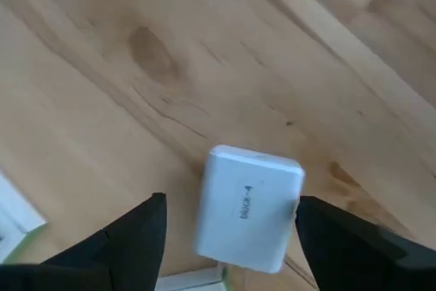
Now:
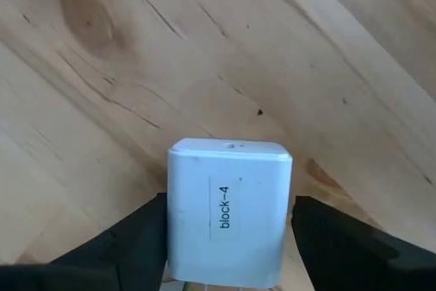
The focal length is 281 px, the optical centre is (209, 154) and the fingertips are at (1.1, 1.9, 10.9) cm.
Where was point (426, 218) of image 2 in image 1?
out of view
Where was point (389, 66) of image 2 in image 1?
[396, 83]
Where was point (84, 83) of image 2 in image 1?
[145, 103]
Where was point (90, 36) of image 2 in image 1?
[153, 67]
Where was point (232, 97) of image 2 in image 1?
[266, 112]
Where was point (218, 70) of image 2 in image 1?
[255, 91]
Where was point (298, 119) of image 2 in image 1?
[321, 128]
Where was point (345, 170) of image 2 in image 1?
[364, 171]
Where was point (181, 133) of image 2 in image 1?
[222, 140]
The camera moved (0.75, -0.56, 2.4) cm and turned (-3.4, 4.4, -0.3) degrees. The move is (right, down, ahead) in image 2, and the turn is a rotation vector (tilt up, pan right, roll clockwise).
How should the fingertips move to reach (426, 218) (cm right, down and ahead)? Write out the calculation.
In image 1: out of view, so can't triangulate
Depth by eye ≈ 10.2 cm
Right of the camera = (x − centre x) × depth ÷ focal length = (426 − 209) × 10.2 ÷ 281 = 7.9 cm
Down from the camera = (y − centre y) × depth ÷ focal length = (218 − 154) × 10.2 ÷ 281 = 2.3 cm
Offset = (right, down, depth) − fingertips = (7.9, 2.3, 10.2) − (1.1, 1.9, 10.9) = (6.8, 0.4, -0.7) cm
Would closing now pinch that exact spot? no
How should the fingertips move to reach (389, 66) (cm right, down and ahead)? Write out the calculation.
In image 1: (396, 83)
Lens distortion: small, but there's too little parallax to triangulate reliably
Depth by eye ≈ 9.4 cm
Right of the camera = (x − centre x) × depth ÷ focal length = (389 − 209) × 9.4 ÷ 281 = 6.0 cm
Down from the camera = (y − centre y) × depth ÷ focal length = (66 − 154) × 9.4 ÷ 281 = -2.9 cm
Offset = (right, down, depth) − fingertips = (6.0, -2.9, 9.4) − (1.1, 1.9, 10.9) = (4.9, -4.8, -1.5) cm
Would closing now pinch that exact spot? no
